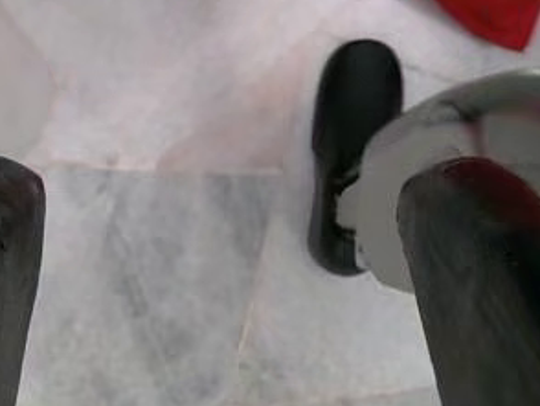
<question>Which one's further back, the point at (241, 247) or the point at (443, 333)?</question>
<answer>The point at (241, 247).</answer>
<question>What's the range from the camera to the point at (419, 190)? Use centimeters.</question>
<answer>10.2 cm.</answer>
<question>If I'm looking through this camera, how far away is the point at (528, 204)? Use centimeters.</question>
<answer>8.4 cm.</answer>
